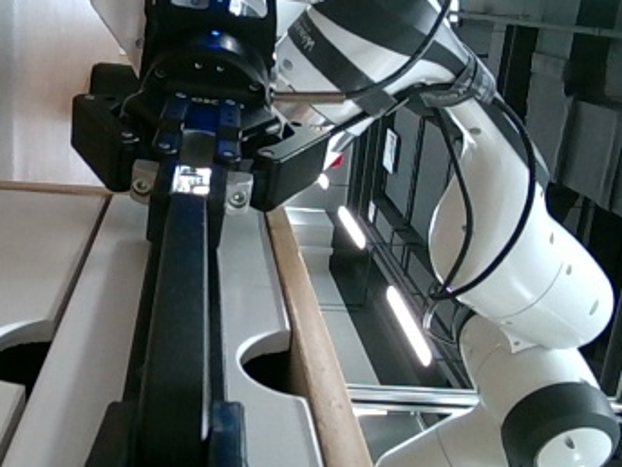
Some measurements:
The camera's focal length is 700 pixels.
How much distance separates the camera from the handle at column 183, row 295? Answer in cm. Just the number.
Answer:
18.4
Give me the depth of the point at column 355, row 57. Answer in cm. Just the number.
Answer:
52.5
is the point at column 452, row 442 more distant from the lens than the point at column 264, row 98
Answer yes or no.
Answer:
Yes.
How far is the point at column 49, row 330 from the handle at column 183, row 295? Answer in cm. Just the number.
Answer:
8.1
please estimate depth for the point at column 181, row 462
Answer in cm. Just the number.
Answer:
13.7
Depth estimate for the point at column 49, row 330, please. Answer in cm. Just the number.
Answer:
23.8
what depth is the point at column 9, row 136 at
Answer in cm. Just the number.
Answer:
57.3
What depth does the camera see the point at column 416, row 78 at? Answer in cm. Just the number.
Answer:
55.1
